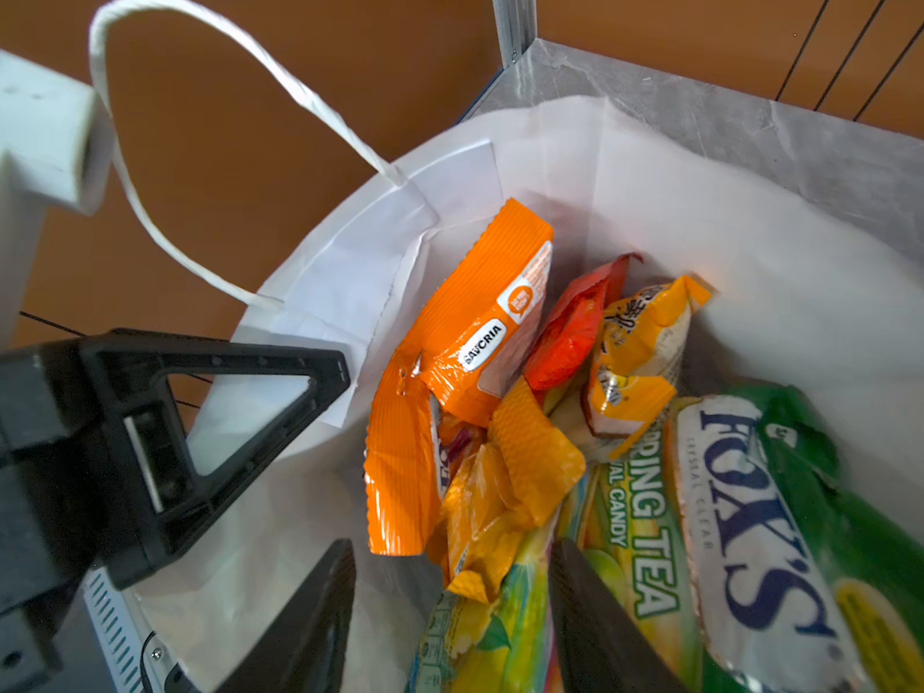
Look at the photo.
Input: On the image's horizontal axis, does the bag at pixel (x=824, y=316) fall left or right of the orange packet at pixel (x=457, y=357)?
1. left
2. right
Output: 2.
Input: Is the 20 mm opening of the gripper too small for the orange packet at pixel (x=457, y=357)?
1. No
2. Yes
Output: 2.
